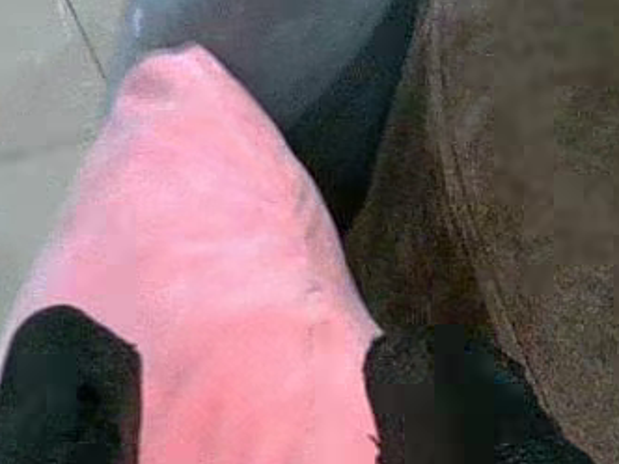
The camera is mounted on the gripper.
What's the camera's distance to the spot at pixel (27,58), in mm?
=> ~841 mm
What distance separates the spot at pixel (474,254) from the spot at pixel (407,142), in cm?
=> ~8.3 cm
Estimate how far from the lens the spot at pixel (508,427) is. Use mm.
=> ~75 mm
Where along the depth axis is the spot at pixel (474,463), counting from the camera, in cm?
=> ~7.3 cm
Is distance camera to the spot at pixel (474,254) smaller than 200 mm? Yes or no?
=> no
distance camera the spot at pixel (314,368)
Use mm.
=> ~217 mm
